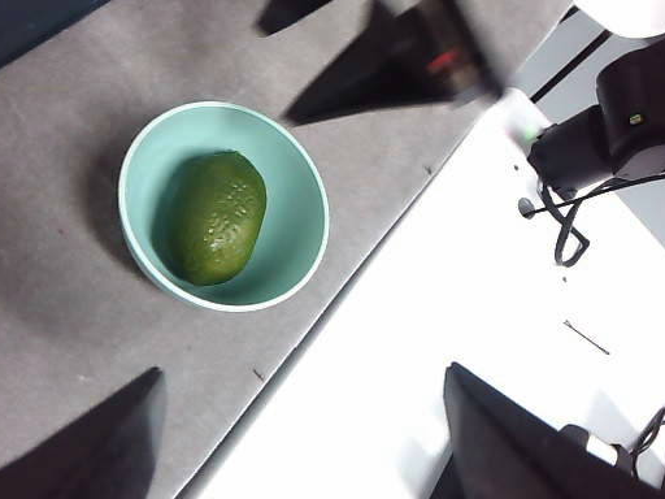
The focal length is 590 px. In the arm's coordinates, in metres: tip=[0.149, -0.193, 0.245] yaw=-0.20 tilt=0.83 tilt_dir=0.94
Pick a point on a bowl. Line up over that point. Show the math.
Bowl: at (311, 207)
Going straight down, the gripper lands at: (131, 440)
Gap right in the picture: about 0.082 m
Gap up in the picture: about 0.132 m
Picture right, in the arm's axes = (cos(yaw), sin(yaw)) = (cos(-0.20), sin(-0.20)) = (0.980, -0.199)
Picture up, in the arm's axes = (-sin(yaw), cos(yaw)) = (0.199, 0.980)
Move = gap right * picture right + gap up * picture up = 0.082 * (0.980, -0.199) + 0.132 * (0.199, 0.980) = (0.107, 0.113) m
Target = tip + move = (0.149, -0.193) + (0.107, 0.113) = (0.256, -0.080) m
Length of the move = sqrt(0.107^2 + 0.113^2) = 0.156 m
Lined up before the move (within 0.02 m)? 0.156 >= 0.02, so no
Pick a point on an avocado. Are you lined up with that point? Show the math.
Avocado: at (217, 215)
Going straight down, the gripper lands at: (131, 440)
Gap right in the picture: about 0.024 m
Gap up in the picture: about 0.114 m
Picture right, in the arm's axes = (cos(yaw), sin(yaw)) = (cos(-0.20), sin(-0.20)) = (0.980, -0.199)
Picture up, in the arm's axes = (-sin(yaw), cos(yaw)) = (0.199, 0.980)
Move = gap right * picture right + gap up * picture up = 0.024 * (0.980, -0.199) + 0.114 * (0.199, 0.980) = (0.046, 0.107) m
Target = tip + move = (0.149, -0.193) + (0.046, 0.107) = (0.195, -0.086) m
Length of the move = sqrt(0.046^2 + 0.107^2) = 0.116 m
Lined up (within 0.02 m)? 0.116 >= 0.02, so no
